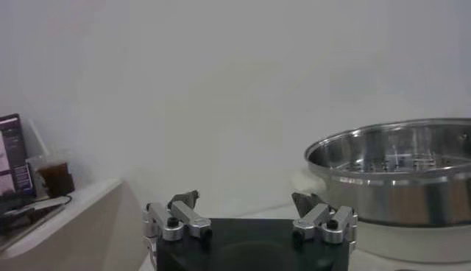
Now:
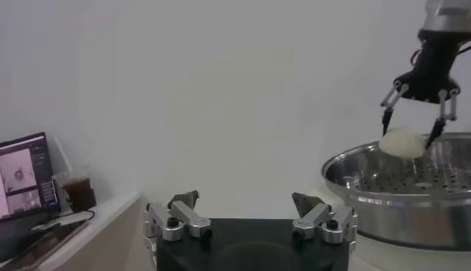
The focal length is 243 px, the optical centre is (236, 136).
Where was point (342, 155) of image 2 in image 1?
[326, 140]
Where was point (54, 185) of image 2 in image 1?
[28, 169]
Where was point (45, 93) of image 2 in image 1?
[18, 72]
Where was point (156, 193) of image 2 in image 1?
[139, 180]
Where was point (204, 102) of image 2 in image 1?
[188, 86]
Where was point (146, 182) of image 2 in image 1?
[127, 167]
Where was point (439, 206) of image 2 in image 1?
[416, 184]
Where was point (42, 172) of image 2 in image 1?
[16, 156]
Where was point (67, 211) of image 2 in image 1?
[43, 197]
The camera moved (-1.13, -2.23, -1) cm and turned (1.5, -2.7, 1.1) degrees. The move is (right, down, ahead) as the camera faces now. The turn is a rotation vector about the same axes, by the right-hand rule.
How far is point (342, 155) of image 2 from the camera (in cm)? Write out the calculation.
Same point in image 1: (326, 140)
Lens distortion: small
With the camera's turn undone = (326, 140) rotated by (-1.5, 2.7, -1.1) degrees = (339, 145)
Parallax in y = 145 - 155 = -10 px
Pixels from centre = 145 - 136 = 9 px
Depth = (focal length * move down - pixels from centre * move ahead) / parallax = (243 * (-2.23) - 9 * (-1)) / (-10) = (-541.89 - (-9)) / (-10) = -532.89 / (-10) = 53.3 cm
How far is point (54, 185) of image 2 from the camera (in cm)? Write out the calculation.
Same point in image 1: (28, 169)
Lens distortion: small
With the camera's turn undone = (28, 169) rotated by (-1.5, 2.7, -1.1) degrees = (47, 178)
Parallax in x = 47 - 54 = -7 px, too small to triangulate
Depth by eye ≈ 73.7 cm
